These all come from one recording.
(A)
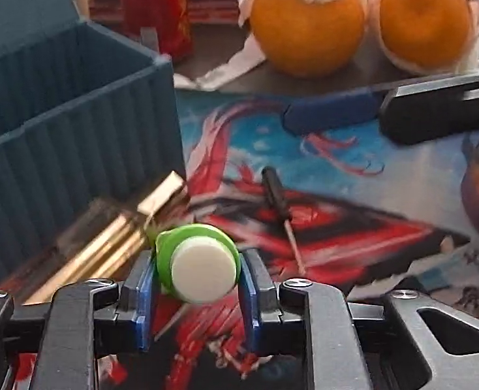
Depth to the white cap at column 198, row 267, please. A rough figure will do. 13 centimetres
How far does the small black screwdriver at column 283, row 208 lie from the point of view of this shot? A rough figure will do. 30 centimetres
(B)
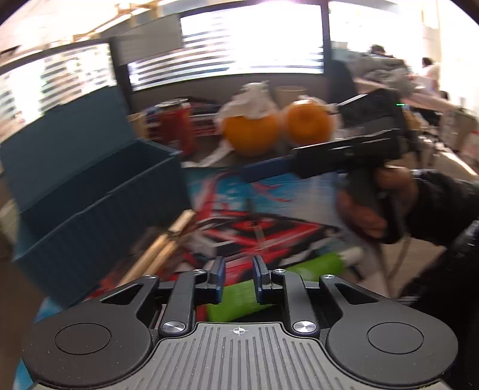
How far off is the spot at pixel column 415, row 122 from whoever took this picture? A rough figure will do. 184 centimetres
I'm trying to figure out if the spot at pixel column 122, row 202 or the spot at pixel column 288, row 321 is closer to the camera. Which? the spot at pixel column 288, row 321
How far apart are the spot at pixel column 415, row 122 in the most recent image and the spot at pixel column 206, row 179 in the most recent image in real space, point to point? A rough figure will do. 270 centimetres
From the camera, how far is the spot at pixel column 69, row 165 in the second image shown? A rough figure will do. 24 centimetres
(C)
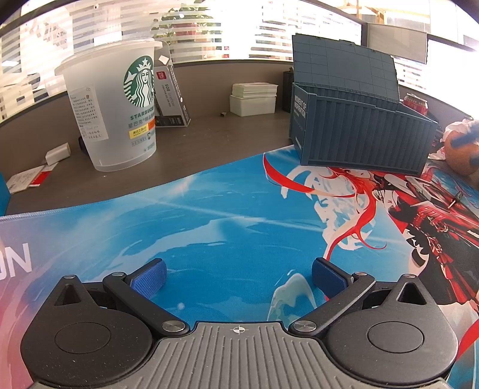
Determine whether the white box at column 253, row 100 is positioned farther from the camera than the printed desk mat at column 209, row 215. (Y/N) Y
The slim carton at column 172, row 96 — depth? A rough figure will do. 36 centimetres
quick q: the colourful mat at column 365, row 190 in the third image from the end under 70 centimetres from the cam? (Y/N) Y
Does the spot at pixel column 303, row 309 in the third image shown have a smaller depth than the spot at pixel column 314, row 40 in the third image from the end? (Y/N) Y
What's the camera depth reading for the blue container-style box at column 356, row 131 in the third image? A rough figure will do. 25 centimetres
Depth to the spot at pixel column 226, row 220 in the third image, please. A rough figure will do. 20 centimetres
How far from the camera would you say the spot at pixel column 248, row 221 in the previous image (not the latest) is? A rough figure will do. 28 centimetres
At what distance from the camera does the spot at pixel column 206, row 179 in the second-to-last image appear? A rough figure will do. 36 centimetres
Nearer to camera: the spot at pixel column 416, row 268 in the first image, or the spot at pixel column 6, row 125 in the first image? the spot at pixel column 416, row 268 in the first image
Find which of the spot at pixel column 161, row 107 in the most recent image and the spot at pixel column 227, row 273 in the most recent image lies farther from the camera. the spot at pixel column 161, row 107 in the most recent image
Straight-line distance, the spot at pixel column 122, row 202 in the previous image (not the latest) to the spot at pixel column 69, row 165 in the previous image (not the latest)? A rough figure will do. 13 centimetres
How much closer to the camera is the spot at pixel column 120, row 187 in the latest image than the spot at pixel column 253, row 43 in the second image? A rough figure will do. 22 centimetres
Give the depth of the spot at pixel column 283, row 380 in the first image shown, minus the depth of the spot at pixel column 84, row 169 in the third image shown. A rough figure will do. -8 centimetres
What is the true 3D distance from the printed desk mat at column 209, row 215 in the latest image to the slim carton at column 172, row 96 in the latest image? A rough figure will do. 28 centimetres
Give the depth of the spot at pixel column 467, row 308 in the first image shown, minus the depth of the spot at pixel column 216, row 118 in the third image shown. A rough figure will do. -22 centimetres
